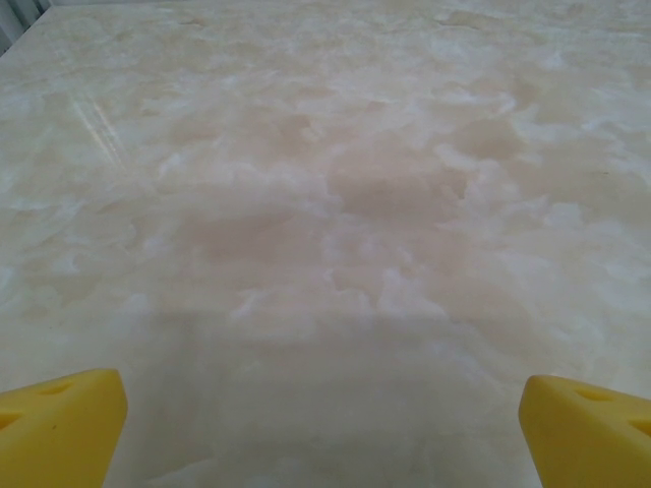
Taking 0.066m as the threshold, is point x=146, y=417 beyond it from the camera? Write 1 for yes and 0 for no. 1
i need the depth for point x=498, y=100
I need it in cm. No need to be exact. 25
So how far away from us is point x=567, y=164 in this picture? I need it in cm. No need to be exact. 21
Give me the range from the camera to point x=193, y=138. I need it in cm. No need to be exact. 24
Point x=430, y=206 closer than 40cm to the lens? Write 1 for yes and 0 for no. 1
